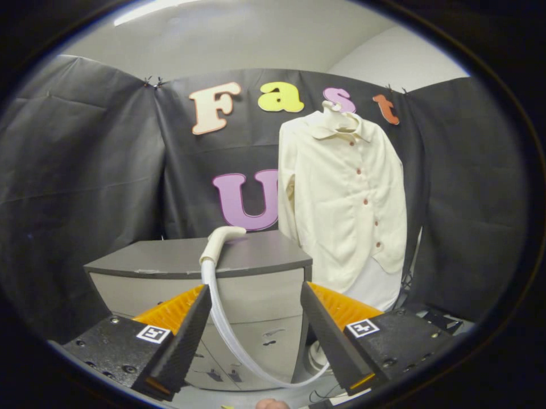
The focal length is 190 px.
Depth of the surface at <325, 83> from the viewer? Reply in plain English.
33.5 inches, roughly.
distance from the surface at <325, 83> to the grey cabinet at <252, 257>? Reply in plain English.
Close to 44.6 inches.
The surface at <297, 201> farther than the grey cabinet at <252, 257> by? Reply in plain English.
4.4 inches farther.
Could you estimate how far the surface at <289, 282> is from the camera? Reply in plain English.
12.4 inches, roughly.
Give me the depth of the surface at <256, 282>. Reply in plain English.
It's roughly 11.9 inches from the lens.
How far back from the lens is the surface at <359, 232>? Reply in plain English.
The surface at <359, 232> sits about 18.7 inches away.
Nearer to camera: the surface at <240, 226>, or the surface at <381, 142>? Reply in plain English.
Looks like the surface at <381, 142>.
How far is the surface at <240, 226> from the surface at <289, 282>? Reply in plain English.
About 21.7 inches, straight-line.
